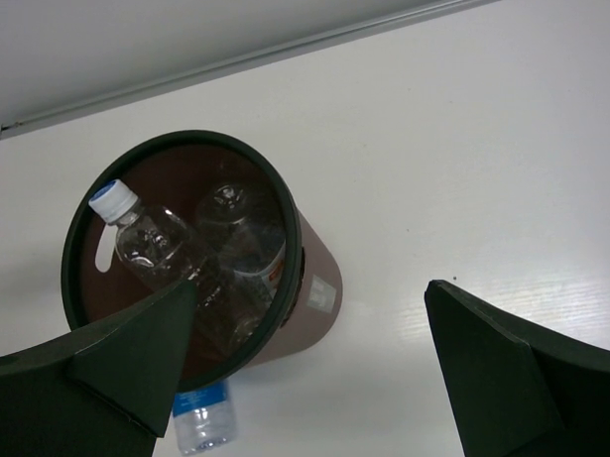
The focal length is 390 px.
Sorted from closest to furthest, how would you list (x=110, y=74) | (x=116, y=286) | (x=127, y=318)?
(x=127, y=318), (x=116, y=286), (x=110, y=74)

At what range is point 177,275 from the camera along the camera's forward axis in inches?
12.78

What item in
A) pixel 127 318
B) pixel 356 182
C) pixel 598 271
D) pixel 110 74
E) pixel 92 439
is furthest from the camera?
pixel 110 74

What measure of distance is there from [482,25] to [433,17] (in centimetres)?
7.0

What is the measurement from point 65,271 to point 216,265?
11.7 cm

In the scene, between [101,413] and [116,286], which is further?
[116,286]

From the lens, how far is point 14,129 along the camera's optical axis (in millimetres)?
777

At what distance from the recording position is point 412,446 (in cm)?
41.7

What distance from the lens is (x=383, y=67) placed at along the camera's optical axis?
557mm

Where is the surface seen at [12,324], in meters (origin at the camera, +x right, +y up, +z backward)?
(-0.465, -0.153, -0.626)

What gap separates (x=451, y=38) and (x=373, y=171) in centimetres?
22.4

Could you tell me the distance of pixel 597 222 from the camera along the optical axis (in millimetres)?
422

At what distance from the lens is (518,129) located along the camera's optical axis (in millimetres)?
477

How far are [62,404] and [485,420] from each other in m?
0.096

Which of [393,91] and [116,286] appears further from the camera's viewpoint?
[393,91]

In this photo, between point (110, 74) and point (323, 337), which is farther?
point (110, 74)

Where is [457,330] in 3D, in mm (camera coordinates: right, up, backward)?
(47, -31, -117)

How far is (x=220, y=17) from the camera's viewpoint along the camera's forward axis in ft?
1.976

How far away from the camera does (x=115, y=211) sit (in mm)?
304

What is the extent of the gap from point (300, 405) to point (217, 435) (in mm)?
101

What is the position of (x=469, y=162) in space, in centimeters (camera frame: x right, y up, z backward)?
(20.7, 8.3, -48.3)

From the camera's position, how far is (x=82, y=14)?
586mm

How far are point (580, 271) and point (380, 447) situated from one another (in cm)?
29.5
